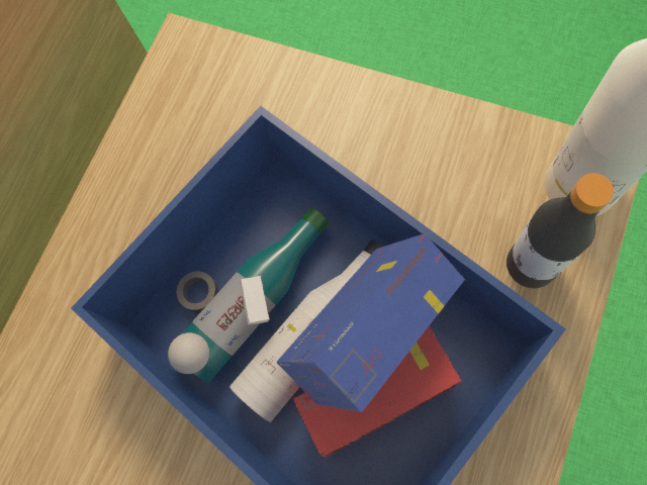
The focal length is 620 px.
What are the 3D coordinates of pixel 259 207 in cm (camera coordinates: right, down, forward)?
(-8.2, -4.4, 79.0)

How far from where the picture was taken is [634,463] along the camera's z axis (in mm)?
1487

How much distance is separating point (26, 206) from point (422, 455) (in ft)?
2.134

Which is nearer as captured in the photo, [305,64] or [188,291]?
[188,291]

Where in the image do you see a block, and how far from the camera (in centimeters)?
(254, 300), 67.4 centimeters

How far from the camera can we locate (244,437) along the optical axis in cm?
70.4

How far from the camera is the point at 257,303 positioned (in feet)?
2.212

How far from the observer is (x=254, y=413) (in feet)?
2.340

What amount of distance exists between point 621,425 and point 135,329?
1.266 m

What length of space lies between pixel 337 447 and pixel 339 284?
179 mm

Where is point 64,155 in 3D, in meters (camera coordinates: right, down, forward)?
(-0.396, -0.133, 0.948)

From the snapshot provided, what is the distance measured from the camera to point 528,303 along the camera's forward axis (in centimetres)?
60.7

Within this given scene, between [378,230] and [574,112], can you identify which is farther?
[574,112]

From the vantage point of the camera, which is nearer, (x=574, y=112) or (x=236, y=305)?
(x=236, y=305)

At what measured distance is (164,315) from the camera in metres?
0.758

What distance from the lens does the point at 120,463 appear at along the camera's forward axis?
0.713 metres

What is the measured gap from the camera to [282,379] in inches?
26.24

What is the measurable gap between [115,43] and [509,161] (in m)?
0.632

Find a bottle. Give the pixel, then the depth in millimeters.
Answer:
(558, 232), 580 millimeters
